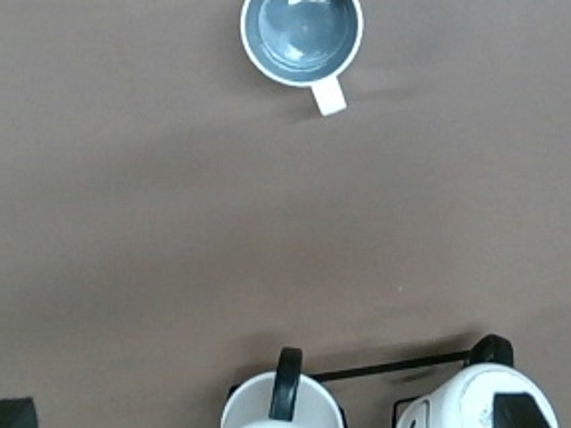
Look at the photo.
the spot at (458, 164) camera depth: 0.617 metres
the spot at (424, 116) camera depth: 0.608 metres
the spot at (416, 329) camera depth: 0.656 metres
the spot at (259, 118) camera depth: 0.617 metres
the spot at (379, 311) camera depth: 0.654 metres
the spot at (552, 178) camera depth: 0.615 metres
